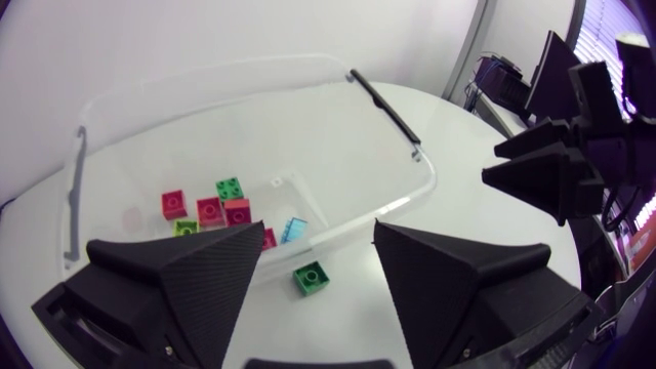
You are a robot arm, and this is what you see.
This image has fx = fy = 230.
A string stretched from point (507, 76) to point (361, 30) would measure 87.4cm.
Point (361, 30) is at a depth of 60.6cm.
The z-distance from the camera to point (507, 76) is 82.8cm.
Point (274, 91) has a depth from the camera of 57.8cm.
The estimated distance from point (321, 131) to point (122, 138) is 45.0cm.
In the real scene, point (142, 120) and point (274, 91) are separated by 33.8cm, point to point.
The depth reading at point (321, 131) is 47.5cm.
